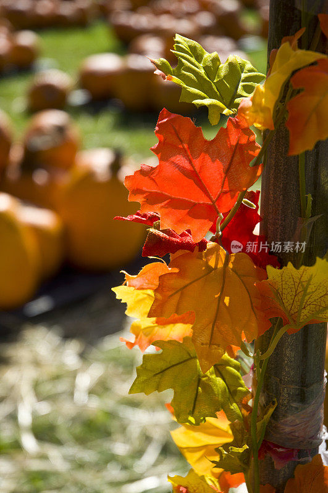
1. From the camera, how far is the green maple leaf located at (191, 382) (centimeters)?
Close to 59.6 centimeters.
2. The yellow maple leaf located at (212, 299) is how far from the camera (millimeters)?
Around 539 millimeters.
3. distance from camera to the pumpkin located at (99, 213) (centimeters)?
About 191.3 centimeters.
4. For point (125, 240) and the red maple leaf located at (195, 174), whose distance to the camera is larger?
Point (125, 240), it's more distant.
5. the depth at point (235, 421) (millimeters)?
600 millimeters from the camera.
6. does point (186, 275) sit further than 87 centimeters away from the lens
No
